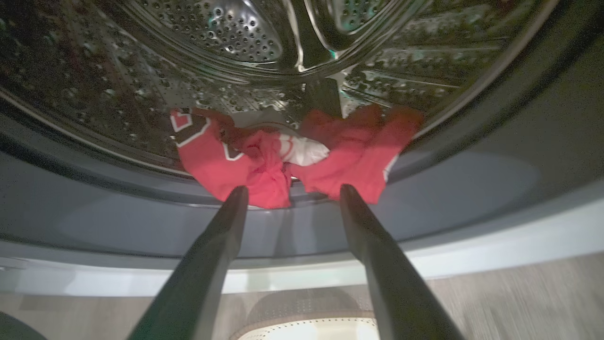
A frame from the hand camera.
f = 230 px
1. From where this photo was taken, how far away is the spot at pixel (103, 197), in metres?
It's roughly 0.207 meters from the lens.
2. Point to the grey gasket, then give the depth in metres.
(117, 222), 0.202 meters
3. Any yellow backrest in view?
No.
